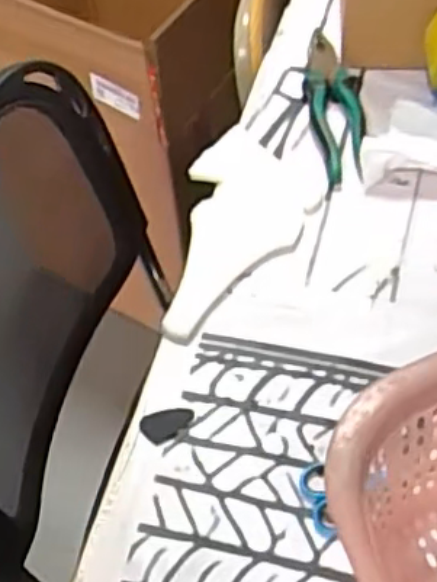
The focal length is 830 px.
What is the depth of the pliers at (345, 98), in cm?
80.0
